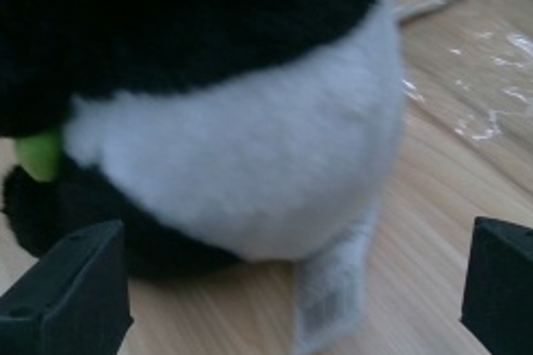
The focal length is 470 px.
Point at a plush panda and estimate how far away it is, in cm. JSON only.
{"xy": [183, 76], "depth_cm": 12.1}
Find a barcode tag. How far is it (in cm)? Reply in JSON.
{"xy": [330, 271], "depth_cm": 17.8}
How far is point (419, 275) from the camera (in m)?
0.179
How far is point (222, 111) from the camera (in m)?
0.123
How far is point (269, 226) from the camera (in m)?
0.141
